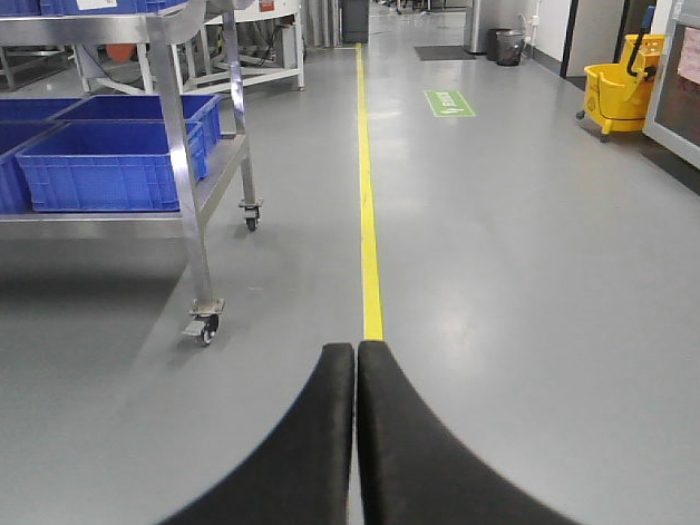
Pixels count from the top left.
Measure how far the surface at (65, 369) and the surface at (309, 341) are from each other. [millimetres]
Straight line: 661 millimetres.
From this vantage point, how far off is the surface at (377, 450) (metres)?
Roughly 0.079 metres from the viewpoint.
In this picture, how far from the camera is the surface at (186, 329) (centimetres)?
154.7 centimetres or so.
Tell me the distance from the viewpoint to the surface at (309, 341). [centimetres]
Estimated at 160.2 centimetres.
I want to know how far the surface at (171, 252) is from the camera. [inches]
The surface at (171, 252) sits about 81.9 inches away.
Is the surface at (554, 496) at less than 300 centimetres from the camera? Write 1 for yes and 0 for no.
1
